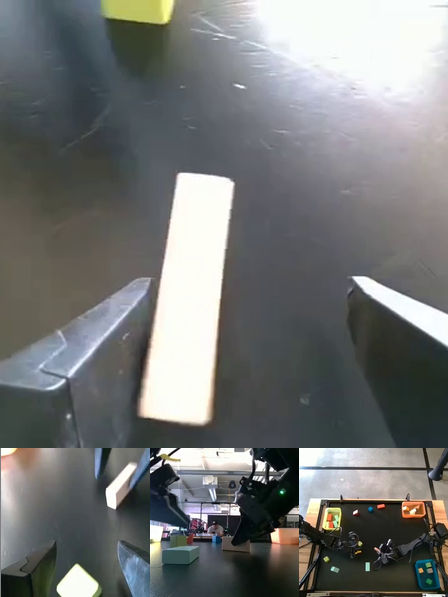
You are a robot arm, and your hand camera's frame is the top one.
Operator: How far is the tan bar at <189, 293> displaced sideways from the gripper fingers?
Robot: 0.017 m to the left
